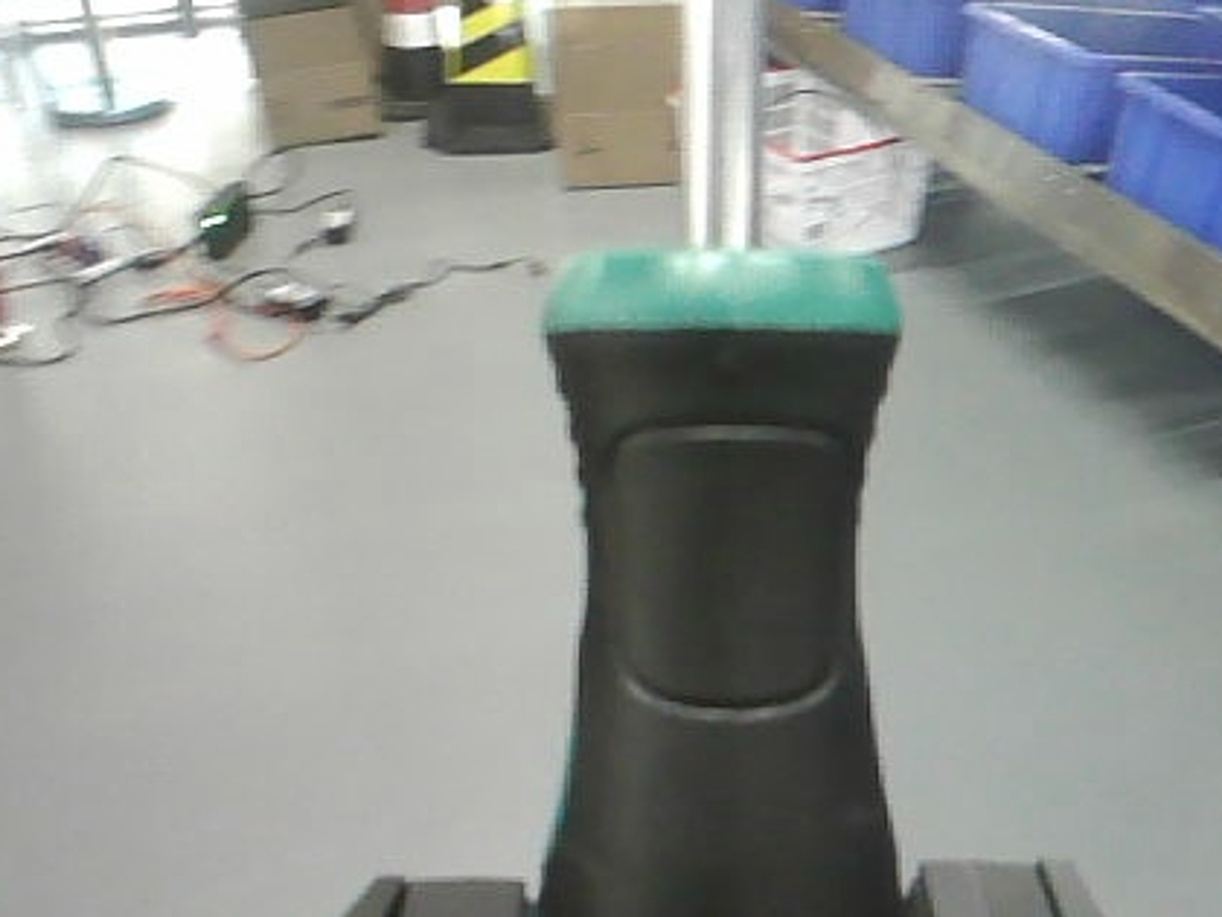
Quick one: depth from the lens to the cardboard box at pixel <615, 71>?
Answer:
303.8 centimeters.
